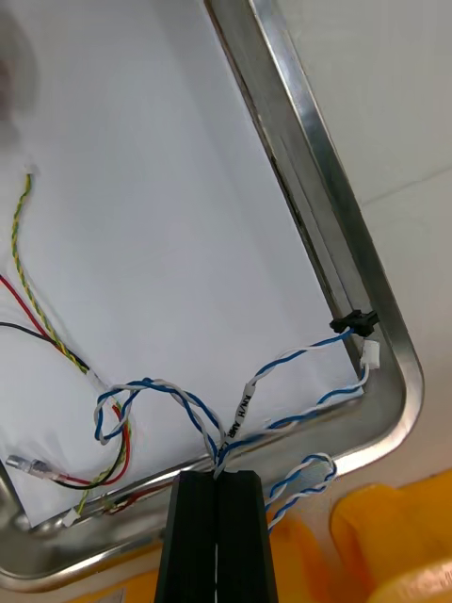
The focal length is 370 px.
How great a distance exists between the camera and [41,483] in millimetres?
219

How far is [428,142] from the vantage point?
195 mm

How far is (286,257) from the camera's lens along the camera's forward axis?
20.2 cm

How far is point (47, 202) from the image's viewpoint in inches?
7.79

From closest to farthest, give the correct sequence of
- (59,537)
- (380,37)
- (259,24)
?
1. (259,24)
2. (380,37)
3. (59,537)

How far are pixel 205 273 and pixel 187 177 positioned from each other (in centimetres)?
5.2

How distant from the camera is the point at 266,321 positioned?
20.6 centimetres

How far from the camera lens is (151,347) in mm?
208

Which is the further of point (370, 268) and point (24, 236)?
point (24, 236)

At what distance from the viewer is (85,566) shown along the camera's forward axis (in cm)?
19.6

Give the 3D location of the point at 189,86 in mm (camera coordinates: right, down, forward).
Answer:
(-15, -111, 190)

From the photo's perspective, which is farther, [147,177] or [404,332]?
[147,177]

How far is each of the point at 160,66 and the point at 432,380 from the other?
0.228 metres

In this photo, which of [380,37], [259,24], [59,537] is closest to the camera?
[259,24]

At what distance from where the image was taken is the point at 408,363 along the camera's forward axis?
7.02 inches

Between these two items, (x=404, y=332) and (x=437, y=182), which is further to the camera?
(x=437, y=182)

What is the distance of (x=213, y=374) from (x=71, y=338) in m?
0.082

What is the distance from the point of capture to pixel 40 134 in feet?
0.635

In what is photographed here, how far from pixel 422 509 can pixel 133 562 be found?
176 mm

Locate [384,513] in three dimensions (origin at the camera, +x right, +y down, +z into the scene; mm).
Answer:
(94, 119, 207)

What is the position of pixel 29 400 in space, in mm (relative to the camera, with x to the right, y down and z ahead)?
(-109, 58, 213)

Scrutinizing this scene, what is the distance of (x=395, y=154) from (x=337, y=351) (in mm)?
110

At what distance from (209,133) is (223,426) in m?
0.161
